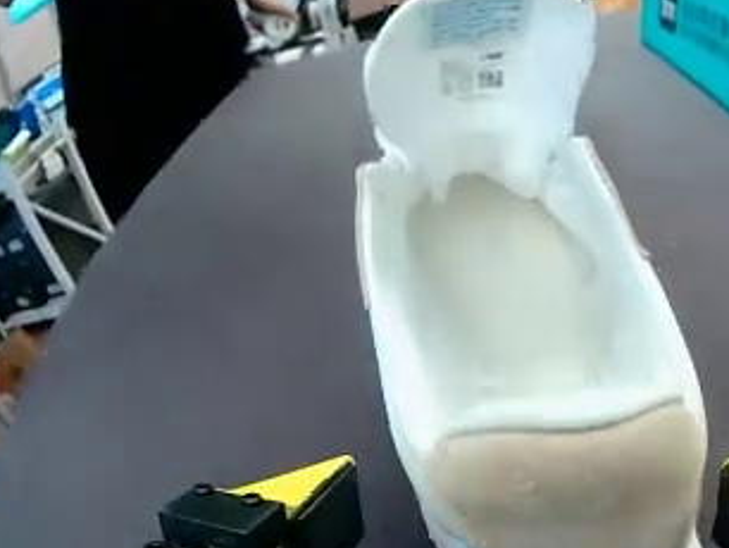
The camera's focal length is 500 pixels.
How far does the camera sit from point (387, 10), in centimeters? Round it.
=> 217cm.
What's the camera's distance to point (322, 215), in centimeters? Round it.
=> 39cm.
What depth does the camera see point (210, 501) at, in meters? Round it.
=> 0.08m.
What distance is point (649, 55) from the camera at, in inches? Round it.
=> 20in.
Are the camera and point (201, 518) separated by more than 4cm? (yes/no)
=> Yes.
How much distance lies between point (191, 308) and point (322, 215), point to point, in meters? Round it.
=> 0.12m.
